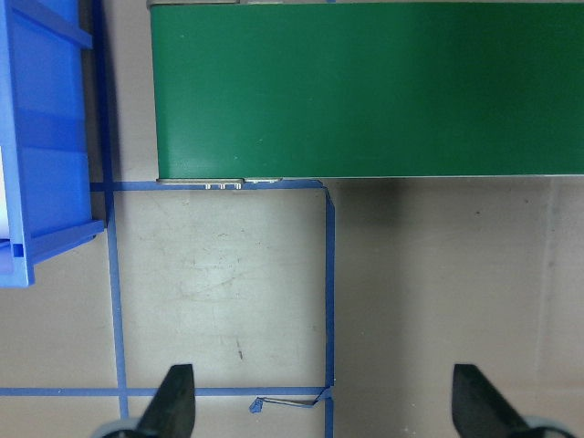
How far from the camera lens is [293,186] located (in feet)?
1.503

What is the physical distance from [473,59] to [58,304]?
49.8 centimetres

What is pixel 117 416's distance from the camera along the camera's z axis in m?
0.498

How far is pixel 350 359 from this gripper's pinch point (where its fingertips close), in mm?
345

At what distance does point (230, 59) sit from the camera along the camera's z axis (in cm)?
37.6

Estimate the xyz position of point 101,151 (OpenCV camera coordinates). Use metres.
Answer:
(-0.207, -0.074, 0.454)

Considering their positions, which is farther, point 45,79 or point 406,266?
point 406,266

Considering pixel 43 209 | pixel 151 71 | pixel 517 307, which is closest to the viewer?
pixel 43 209

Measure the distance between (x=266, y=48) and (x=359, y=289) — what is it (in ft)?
0.881

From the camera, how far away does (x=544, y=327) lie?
0.481m

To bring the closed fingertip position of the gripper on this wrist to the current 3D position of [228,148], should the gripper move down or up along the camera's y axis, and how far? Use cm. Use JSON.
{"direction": "up", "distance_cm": 12.4}

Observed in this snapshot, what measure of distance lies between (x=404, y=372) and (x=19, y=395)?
17.75 inches

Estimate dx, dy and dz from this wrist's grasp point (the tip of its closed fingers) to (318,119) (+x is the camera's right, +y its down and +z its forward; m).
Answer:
(0.010, -0.149, 0.223)

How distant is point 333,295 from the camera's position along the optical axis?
47.6cm

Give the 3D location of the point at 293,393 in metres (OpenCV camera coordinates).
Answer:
(-0.001, 0.201, 0.492)

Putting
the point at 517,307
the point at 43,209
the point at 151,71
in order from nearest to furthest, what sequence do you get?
the point at 43,209 < the point at 151,71 < the point at 517,307

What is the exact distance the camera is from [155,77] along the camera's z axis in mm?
378

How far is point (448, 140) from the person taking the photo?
15.11 inches

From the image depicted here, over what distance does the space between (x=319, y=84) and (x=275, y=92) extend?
0.041 metres

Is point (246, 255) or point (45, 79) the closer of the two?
point (45, 79)

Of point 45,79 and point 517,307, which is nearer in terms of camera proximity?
point 45,79

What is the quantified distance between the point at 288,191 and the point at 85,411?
354 mm

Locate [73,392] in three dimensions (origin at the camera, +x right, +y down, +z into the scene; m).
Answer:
(-0.258, 0.201, 0.493)

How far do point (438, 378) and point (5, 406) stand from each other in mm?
508

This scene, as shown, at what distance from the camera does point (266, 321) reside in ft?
1.576

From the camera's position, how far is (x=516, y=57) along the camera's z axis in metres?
0.376

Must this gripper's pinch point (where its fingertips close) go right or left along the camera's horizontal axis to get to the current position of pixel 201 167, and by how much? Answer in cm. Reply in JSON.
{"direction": "left", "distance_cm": 9.8}
